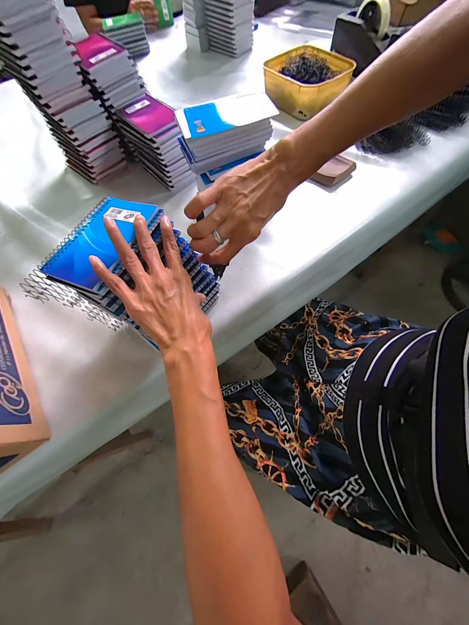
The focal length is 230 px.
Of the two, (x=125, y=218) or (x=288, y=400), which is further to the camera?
(x=288, y=400)

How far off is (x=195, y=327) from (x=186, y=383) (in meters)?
0.056

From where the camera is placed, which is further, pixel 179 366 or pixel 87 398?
pixel 87 398

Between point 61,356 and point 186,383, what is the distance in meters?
0.266

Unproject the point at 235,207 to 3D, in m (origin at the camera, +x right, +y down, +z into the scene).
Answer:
(0.001, -0.110, 0.238)

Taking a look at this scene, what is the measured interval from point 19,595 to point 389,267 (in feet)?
7.483

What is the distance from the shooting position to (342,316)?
19.98 inches

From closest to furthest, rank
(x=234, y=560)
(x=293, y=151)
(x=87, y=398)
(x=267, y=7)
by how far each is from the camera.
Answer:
(x=234, y=560) < (x=293, y=151) < (x=87, y=398) < (x=267, y=7)

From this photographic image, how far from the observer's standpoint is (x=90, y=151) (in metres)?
0.488

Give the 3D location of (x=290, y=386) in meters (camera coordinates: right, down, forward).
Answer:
(0.112, 0.148, 0.454)

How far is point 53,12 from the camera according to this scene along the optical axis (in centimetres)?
35.1

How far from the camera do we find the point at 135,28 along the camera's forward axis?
799 mm

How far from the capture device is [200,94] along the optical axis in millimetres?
689

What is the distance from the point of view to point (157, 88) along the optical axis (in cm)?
72.5

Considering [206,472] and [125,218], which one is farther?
[125,218]

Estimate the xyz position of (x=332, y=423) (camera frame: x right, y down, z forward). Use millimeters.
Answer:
(148, 168, 345)

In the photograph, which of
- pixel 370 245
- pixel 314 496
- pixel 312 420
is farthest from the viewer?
pixel 370 245

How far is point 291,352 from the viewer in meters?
0.529

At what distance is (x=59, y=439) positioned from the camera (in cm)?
30.9

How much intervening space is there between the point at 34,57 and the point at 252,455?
76.3cm

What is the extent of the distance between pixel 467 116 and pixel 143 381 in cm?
88.2

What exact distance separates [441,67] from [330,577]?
1358 millimetres

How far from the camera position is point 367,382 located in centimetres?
29.9
